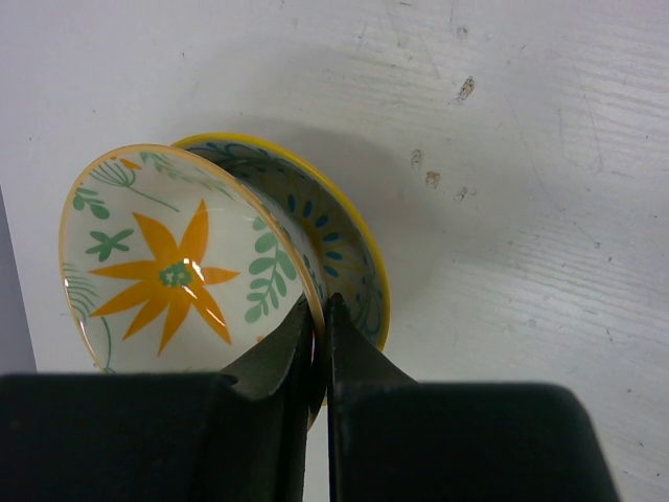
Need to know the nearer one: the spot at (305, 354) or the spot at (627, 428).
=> The spot at (305, 354)
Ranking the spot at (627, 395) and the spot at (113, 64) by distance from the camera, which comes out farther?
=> The spot at (113, 64)
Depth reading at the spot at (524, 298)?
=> 17.5 centimeters
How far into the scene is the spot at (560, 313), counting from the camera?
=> 17.1 centimeters
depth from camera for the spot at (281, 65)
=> 18.3 centimeters
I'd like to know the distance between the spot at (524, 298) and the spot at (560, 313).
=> 1.6 centimeters
